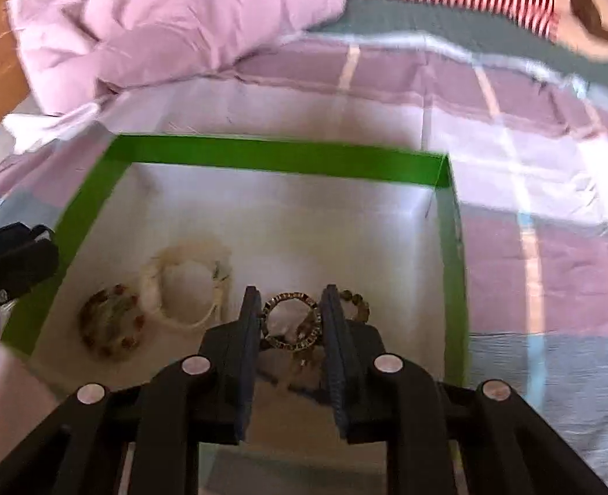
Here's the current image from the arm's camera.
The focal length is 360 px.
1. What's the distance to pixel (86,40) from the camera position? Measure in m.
0.377m
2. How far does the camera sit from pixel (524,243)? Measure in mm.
276mm
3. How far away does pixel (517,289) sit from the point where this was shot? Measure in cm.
25.2cm
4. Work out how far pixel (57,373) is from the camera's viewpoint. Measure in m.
0.215m
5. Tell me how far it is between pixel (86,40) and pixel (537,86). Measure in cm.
67.6cm
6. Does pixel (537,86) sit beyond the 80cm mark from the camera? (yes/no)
no
